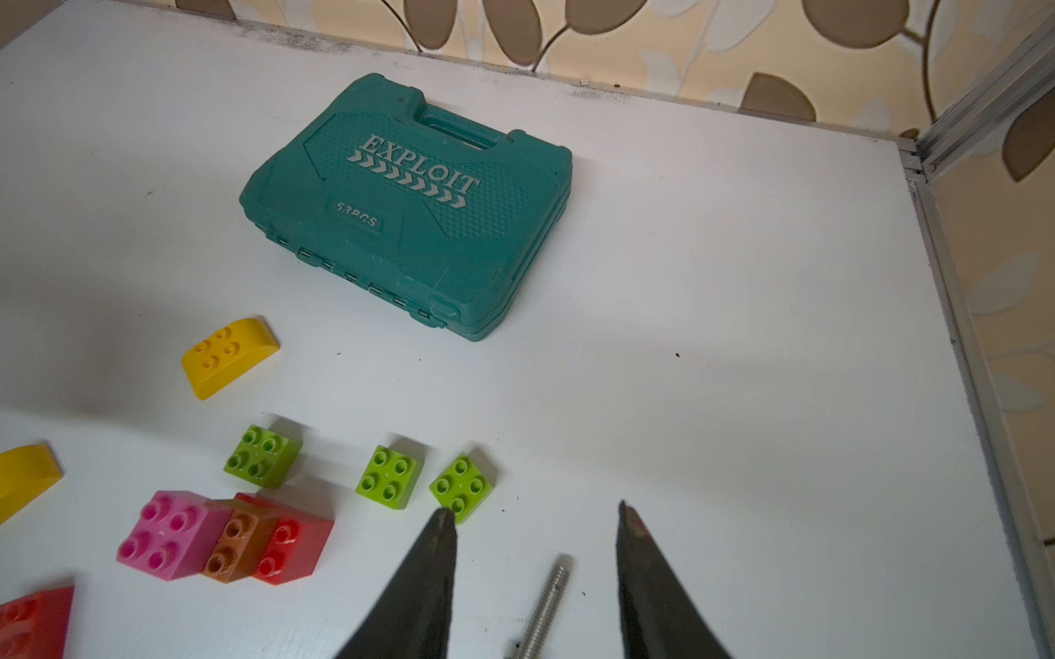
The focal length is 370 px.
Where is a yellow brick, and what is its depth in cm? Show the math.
Location: (243, 344)
Edge pixels: (214, 334), (241, 375)
Apparent size = √((241 - 214)² + (375 - 334)²) = 49 px
True size ≈ 3.9 cm
Distance = focal length · true size / apparent size = 370 · 3.9 / 49 = 29.4 cm
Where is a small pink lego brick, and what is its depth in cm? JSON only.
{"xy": [170, 543], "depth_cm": 19.4}
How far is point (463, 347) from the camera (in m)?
0.32
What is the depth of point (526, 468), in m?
0.28
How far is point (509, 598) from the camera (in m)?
0.25
